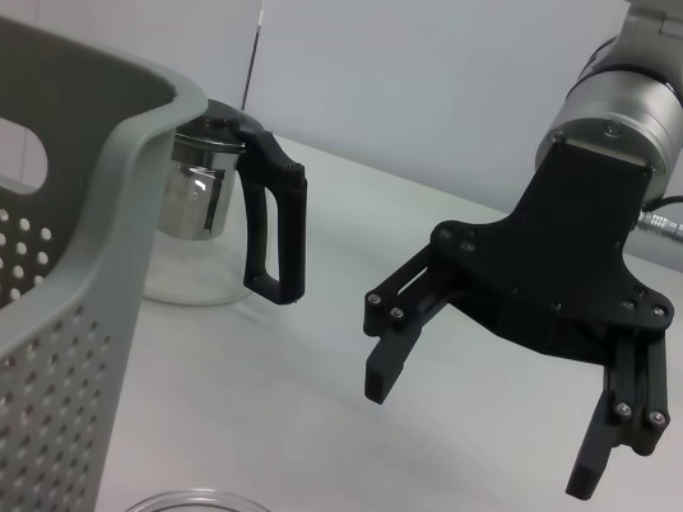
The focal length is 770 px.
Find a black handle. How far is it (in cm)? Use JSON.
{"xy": [264, 166], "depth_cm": 46.7}
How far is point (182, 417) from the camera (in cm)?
40.1
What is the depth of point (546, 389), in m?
0.518
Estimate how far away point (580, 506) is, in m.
0.414
